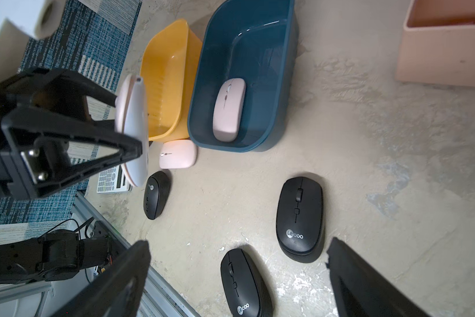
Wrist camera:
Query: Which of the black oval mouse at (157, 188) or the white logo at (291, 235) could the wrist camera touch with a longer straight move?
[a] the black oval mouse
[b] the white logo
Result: [a]
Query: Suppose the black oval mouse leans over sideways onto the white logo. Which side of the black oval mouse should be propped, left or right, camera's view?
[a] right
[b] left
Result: [a]
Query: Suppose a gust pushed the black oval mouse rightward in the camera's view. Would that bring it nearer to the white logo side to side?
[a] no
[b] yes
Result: [b]
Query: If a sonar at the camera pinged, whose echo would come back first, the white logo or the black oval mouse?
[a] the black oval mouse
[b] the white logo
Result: [b]
